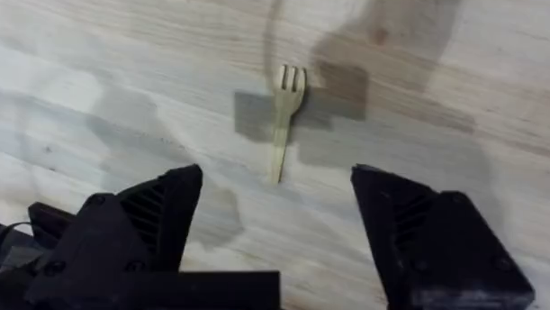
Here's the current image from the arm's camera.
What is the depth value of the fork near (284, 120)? 282 mm
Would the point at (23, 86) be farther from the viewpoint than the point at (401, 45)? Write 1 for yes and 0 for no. 1
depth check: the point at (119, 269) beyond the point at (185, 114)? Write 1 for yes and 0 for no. 0
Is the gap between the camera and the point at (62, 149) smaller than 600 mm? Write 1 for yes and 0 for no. 1
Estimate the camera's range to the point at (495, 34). 219 mm
